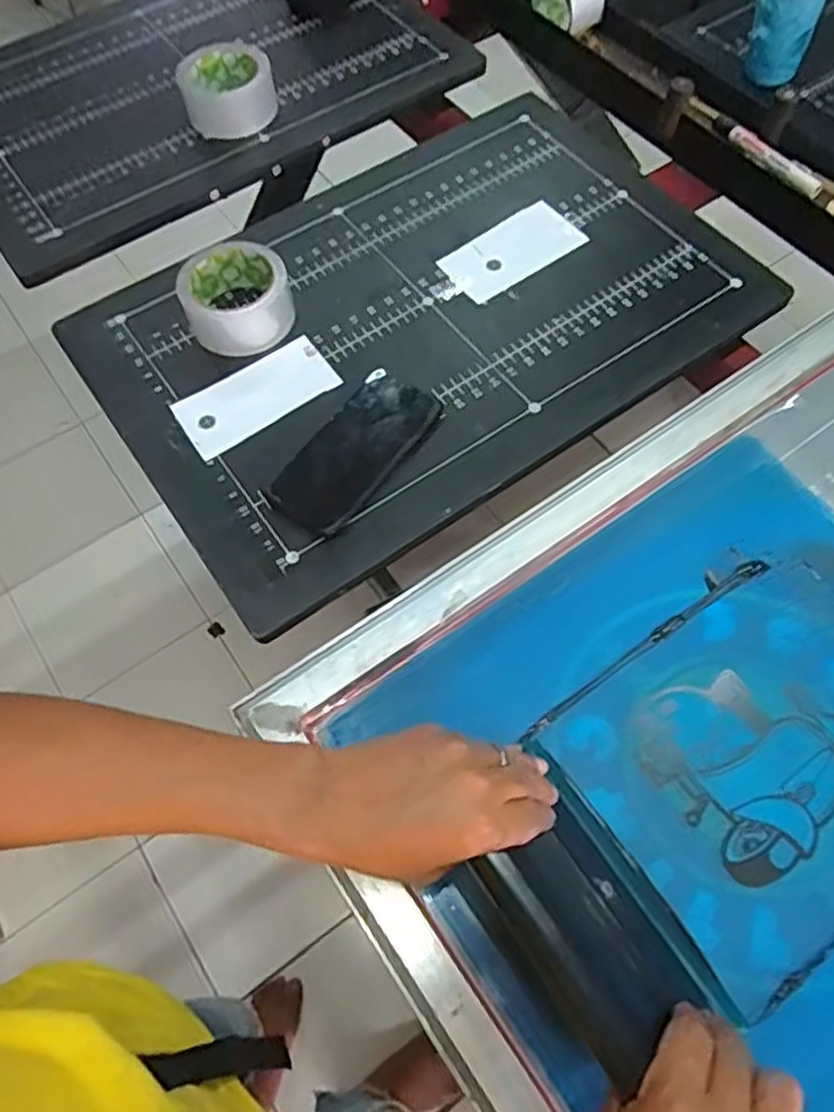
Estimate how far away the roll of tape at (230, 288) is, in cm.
68.4
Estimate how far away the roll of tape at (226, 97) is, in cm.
83.5
